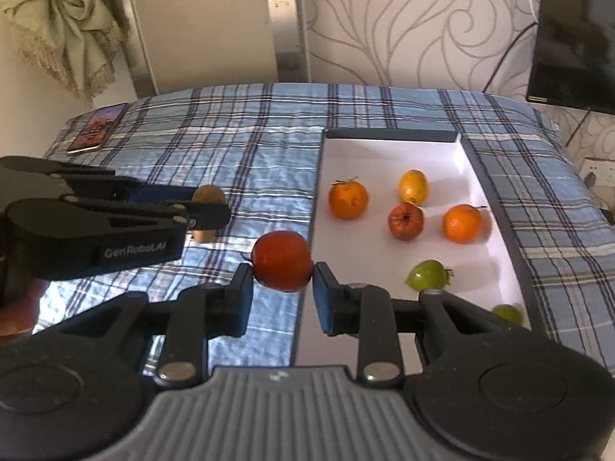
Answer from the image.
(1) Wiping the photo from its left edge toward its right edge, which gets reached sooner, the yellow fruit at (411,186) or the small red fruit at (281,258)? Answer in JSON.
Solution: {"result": "the small red fruit"}
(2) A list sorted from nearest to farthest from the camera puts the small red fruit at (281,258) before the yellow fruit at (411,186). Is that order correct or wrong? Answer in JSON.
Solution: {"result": "correct"}
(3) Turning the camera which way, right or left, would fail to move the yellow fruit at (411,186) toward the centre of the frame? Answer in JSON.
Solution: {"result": "left"}
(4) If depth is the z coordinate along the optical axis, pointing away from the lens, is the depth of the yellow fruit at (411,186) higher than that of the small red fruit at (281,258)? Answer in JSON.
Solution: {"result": "yes"}
